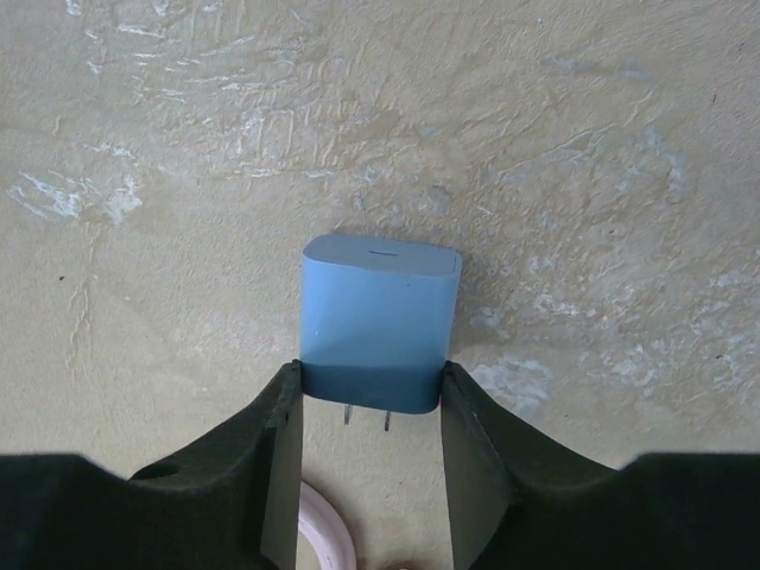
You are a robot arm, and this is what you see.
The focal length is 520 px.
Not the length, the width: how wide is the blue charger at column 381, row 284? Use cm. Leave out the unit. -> 3.9
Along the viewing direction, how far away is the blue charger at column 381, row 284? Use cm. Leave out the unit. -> 12.9
